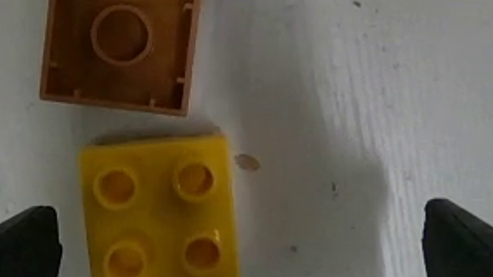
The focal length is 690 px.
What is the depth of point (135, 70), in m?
0.150
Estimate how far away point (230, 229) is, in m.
0.148
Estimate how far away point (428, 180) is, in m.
0.172
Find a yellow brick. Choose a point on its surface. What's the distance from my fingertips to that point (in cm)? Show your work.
Where the fingertips would meet: pixel (240, 220), depth ≈ 14.9 cm
Yellow brick: pixel (160, 199), depth ≈ 14.5 cm
Forward = object depth − fingertip depth = 14.5 − 14.9 = -0.4 cm
Right of the fingertips ≈ -1.7 cm
Down from the fingertips ≈ -0.5 cm
Straight-line distance = √(forward² + right² + down²) = √((-0.4)² + (-1.7)² + (-0.5)²) = 1.8 cm
